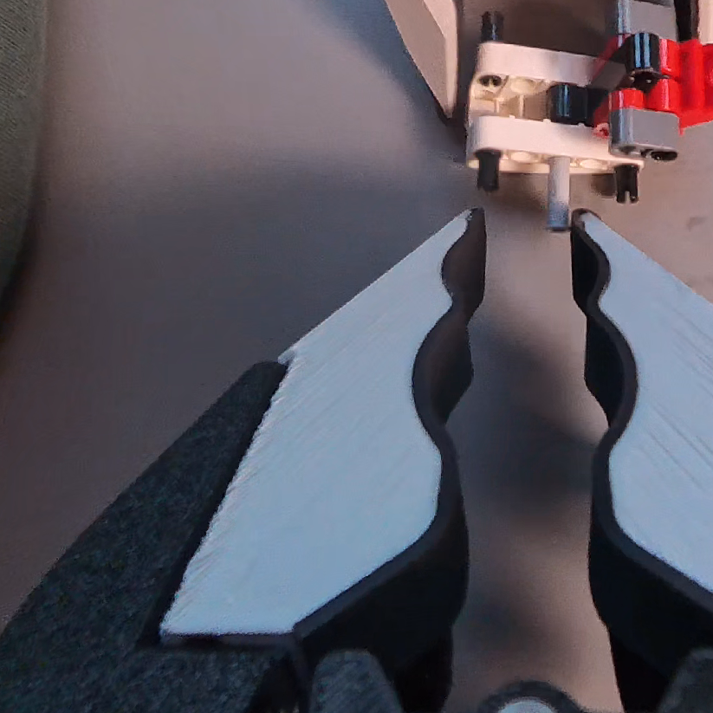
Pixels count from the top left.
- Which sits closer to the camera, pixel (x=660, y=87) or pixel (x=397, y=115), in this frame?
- Pixel (x=660, y=87).
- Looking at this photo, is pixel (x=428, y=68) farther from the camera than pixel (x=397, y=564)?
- Yes.
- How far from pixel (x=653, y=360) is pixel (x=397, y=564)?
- 4.4 cm.
